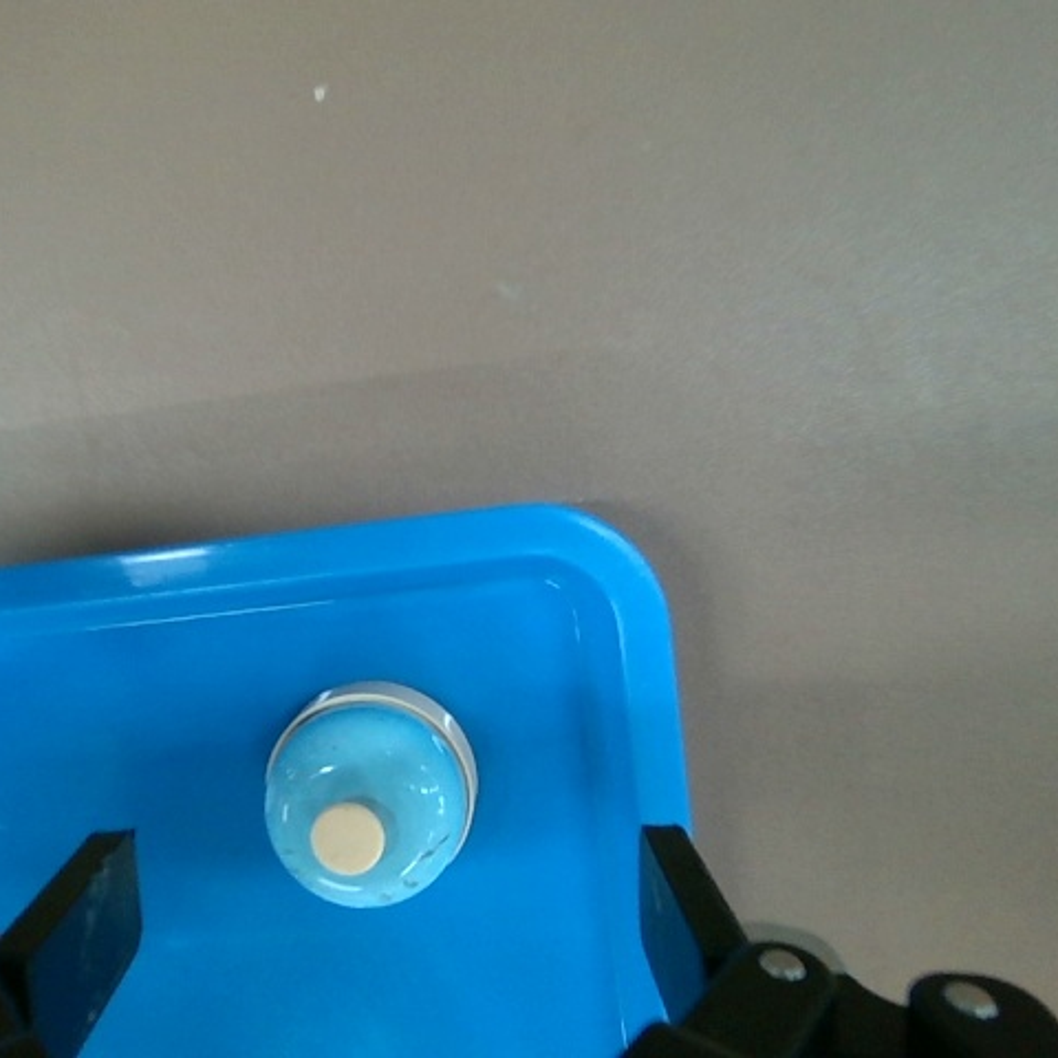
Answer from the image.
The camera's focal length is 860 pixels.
A grasp on the bell requires a jaw opening of about 0.062 m.
